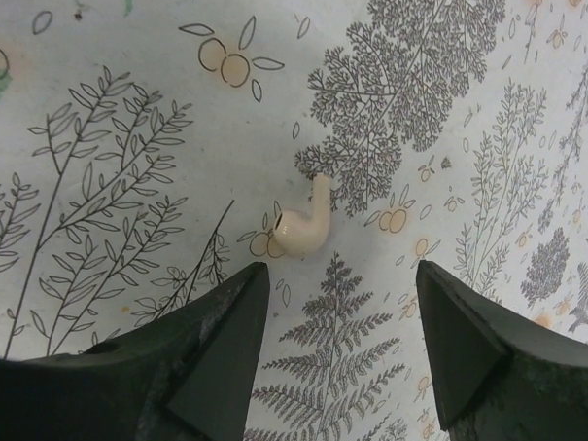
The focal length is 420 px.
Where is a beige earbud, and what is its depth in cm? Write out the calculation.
Position in the image: (300, 233)
Edges: (282, 249), (330, 198)
Size in pixels = sqrt((330 - 282)^2 + (249 - 198)^2) = 70 px
Actual size: about 2.7 cm
Distance from the camera = focal length * actual size / size in pixels = 420 * 2.7 / 70 = 16.2 cm
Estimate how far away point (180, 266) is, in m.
0.133
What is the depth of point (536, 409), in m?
0.057
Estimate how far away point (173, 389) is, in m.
0.070
